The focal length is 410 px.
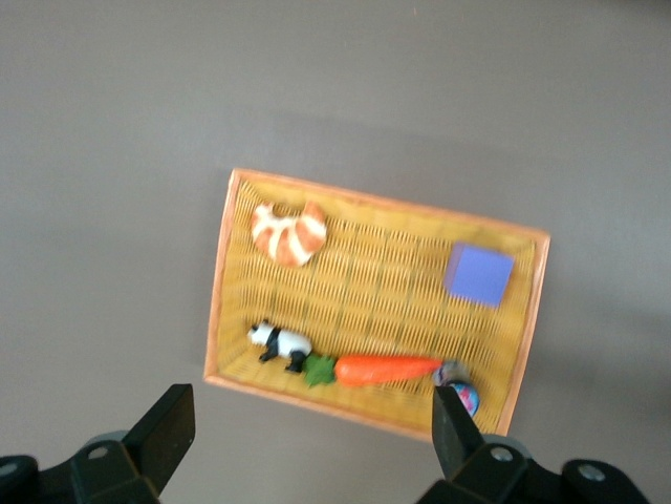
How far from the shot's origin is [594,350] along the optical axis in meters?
0.54

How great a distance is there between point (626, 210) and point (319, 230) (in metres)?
0.39

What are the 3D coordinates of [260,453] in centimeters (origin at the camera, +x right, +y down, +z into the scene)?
(-11.8, 29.6, 60.9)

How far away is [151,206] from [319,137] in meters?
0.27

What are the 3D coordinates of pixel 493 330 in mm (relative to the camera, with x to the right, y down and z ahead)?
(205, 98, 537)

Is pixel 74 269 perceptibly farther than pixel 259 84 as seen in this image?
Yes

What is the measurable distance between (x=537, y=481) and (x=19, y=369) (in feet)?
2.60

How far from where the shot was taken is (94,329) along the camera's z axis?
0.62m

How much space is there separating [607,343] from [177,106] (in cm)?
67.2

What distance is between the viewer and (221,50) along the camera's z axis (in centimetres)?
56.0

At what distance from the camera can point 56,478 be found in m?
0.10

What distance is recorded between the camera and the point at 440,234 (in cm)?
53.1

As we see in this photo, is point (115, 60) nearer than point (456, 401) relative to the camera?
No

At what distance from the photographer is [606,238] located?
520 millimetres

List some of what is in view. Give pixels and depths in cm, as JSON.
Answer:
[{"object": "flat orange tray", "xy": [218, 285], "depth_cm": 52.9}]

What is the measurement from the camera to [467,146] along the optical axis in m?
0.53

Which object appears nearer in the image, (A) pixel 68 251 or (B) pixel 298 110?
(B) pixel 298 110

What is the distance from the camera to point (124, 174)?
59.4 centimetres
